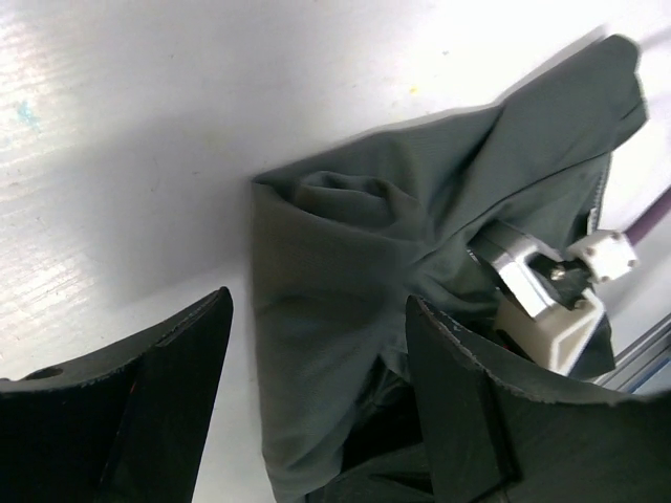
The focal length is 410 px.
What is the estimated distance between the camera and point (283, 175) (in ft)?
0.56

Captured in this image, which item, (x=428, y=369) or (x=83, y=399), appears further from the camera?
(x=428, y=369)

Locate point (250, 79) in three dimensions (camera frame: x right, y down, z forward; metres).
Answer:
(-0.031, -0.064, 0.149)

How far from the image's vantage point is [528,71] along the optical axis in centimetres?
20.8

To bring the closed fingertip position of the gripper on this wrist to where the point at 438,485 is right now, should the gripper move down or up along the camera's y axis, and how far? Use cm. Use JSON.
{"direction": "down", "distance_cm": 4.1}

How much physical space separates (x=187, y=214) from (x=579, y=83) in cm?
20.3

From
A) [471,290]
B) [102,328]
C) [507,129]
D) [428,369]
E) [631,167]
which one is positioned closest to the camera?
[428,369]

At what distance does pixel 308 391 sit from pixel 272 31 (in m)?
0.15

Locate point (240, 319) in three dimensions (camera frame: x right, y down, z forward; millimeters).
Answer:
(-42, 29, 186)

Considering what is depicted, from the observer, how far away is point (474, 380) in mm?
77

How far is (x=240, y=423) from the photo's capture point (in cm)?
21.0

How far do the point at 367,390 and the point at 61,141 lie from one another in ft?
0.59

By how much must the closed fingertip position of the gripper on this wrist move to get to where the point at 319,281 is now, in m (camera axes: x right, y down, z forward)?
(-0.001, -0.006, 0.030)

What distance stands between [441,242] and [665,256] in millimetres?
286

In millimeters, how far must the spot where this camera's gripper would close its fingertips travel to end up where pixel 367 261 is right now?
41

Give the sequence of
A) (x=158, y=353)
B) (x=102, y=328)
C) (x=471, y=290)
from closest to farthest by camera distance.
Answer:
1. (x=158, y=353)
2. (x=102, y=328)
3. (x=471, y=290)

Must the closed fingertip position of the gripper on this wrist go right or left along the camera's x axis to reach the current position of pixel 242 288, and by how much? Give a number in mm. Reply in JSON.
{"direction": "left", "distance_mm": 34}

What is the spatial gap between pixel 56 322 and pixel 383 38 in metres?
0.17

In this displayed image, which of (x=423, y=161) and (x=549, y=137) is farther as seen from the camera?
(x=549, y=137)

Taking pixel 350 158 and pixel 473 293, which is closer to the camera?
pixel 350 158

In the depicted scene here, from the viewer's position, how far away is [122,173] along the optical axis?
14.2cm

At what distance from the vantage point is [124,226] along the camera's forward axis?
0.487ft

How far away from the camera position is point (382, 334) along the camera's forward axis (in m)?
0.20

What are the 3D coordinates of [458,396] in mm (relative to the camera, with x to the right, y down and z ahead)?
(26, 30, 87)

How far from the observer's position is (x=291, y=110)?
0.527 ft

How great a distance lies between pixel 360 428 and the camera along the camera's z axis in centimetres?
22.8

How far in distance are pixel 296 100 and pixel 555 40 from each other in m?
0.15
